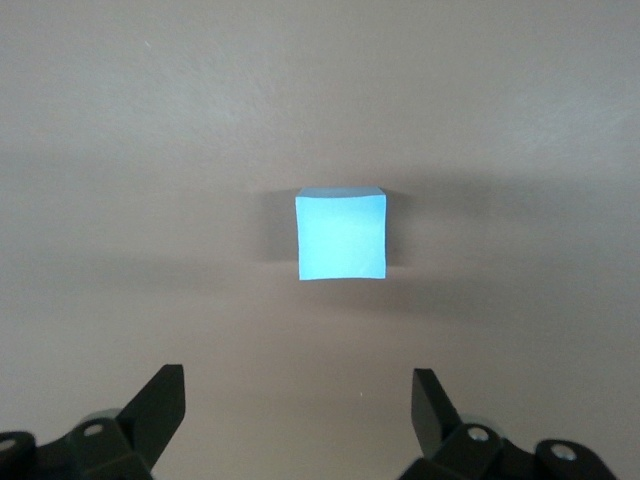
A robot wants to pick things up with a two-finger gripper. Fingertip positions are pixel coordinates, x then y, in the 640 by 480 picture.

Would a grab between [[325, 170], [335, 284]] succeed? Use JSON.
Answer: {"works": true}

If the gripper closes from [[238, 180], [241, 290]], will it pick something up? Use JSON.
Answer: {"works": false, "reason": "misses"}

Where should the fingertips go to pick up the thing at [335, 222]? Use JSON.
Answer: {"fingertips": [[288, 231], [395, 227]]}

